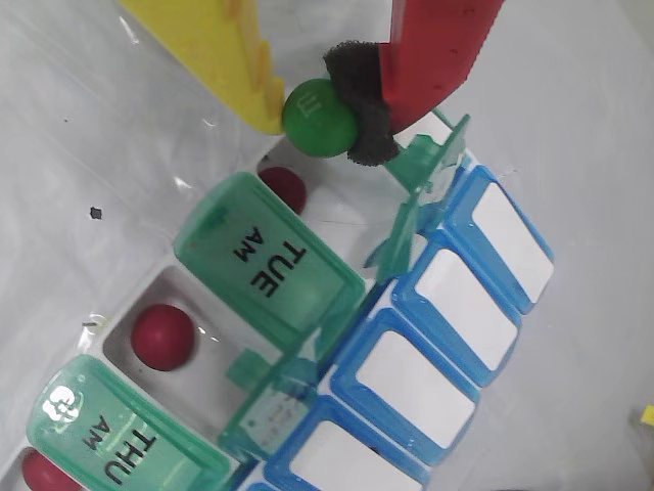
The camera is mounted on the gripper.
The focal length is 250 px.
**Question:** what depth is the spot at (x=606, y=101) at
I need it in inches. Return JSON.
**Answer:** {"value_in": 4.8}

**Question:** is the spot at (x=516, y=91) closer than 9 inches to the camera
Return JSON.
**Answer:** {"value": true}

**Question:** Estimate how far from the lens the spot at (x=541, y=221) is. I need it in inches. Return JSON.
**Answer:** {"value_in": 5.2}

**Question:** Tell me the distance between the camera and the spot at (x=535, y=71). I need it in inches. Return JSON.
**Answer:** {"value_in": 5.3}

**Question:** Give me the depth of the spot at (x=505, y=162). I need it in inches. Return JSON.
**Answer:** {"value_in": 5.6}

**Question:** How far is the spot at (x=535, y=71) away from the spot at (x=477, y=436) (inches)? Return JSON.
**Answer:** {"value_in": 8.2}

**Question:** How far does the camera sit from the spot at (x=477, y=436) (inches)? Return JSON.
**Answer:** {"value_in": 5.8}

